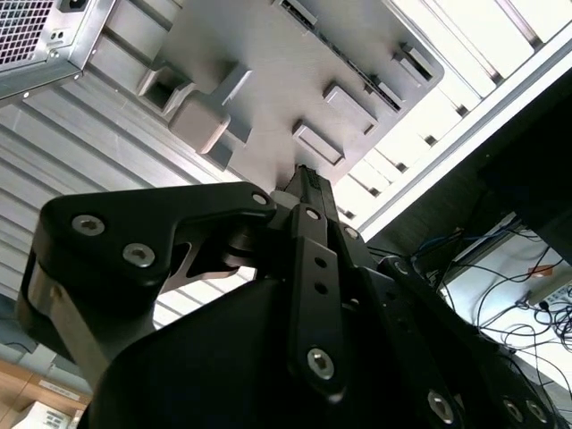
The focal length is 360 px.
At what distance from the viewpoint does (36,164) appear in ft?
1.299

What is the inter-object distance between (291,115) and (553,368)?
1.971 m

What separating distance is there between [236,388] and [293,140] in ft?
1.045

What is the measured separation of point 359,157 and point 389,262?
0.263 m

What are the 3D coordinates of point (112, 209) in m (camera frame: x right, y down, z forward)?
(-0.041, 0.000, 0.083)

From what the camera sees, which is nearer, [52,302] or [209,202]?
[52,302]

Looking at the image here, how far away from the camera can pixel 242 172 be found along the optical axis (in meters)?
0.386

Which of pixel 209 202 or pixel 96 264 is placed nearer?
pixel 96 264

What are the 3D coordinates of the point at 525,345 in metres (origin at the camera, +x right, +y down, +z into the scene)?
(1.067, 0.593, 1.550)

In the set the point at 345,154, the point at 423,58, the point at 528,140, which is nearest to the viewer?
the point at 423,58

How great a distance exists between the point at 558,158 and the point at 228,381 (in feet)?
4.196

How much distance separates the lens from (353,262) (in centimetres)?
11.0

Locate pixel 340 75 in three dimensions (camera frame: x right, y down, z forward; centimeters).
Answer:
(5.2, -12.6, 32.7)

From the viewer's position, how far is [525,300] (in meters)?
1.400

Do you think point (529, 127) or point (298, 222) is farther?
point (529, 127)

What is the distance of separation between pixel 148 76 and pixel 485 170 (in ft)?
4.172

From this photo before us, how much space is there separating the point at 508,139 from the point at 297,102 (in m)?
1.157

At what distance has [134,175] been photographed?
39.9cm

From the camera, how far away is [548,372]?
1.647 meters

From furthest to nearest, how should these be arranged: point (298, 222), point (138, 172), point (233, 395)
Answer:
point (138, 172)
point (298, 222)
point (233, 395)

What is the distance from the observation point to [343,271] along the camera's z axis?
10.9 centimetres

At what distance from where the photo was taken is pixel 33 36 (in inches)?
10.13

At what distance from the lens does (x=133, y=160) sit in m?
0.389
